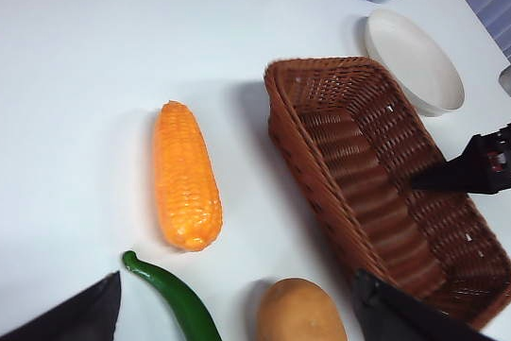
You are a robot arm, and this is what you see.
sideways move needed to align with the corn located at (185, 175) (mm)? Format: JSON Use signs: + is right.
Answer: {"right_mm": -39}
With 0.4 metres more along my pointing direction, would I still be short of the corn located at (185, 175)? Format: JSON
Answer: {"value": false}
